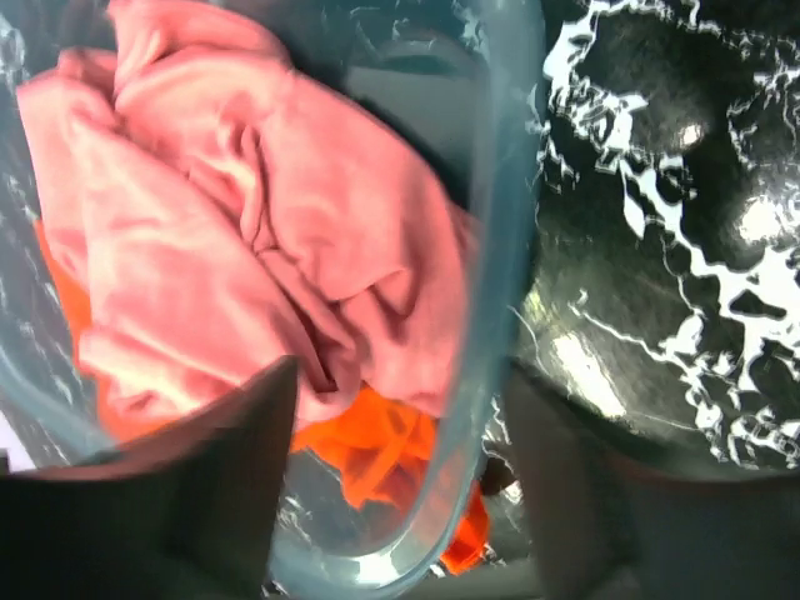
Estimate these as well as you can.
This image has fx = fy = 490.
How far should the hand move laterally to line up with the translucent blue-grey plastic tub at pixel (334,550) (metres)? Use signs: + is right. -0.052
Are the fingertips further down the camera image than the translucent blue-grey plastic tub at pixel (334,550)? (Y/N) N
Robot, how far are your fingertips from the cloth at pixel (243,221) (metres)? 0.111
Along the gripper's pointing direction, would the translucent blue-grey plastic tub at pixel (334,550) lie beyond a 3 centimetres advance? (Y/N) N
